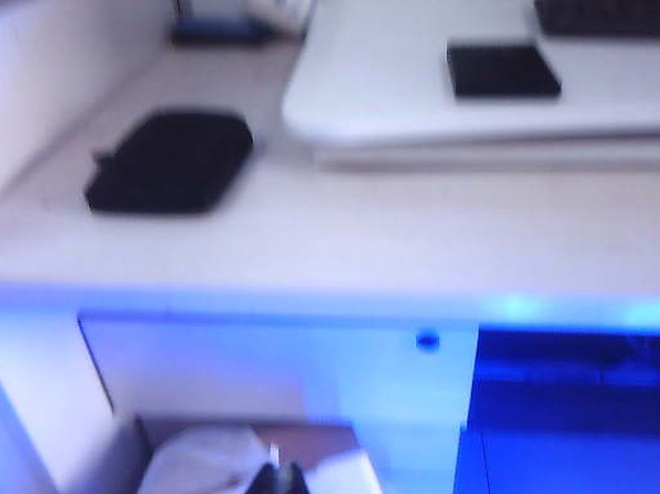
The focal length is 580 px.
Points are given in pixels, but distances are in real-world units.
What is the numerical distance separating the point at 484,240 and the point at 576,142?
0.410 feet

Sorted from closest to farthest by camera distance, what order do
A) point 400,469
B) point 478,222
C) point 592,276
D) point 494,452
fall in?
1. point 592,276
2. point 478,222
3. point 400,469
4. point 494,452

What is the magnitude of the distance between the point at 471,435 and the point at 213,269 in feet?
3.008

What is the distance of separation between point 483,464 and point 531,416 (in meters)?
0.162

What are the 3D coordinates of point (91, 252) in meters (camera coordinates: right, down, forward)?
(-0.165, 0.004, 0.406)

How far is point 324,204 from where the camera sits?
0.447 meters

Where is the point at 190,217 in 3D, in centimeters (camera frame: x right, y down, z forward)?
(-10.5, -2.2, 43.8)

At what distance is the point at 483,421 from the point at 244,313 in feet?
3.053

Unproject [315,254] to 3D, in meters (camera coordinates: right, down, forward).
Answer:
(-0.010, 0.005, 0.395)

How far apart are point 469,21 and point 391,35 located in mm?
97

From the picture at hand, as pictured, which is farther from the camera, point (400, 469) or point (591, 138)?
point (400, 469)

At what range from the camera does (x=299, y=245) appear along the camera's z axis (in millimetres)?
404

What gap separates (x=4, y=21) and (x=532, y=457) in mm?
1078

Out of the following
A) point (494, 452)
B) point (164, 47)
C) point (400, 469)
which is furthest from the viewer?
point (494, 452)

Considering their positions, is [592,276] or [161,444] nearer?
[592,276]

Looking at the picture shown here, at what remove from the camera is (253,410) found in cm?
65.1

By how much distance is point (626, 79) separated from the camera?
0.475 metres

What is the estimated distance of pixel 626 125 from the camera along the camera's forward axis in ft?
1.418

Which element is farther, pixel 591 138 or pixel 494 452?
pixel 494 452

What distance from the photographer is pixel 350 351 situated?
1.915 ft

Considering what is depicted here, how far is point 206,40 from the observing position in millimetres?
797

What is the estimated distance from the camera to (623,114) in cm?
42.9

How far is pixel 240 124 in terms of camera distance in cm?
51.0
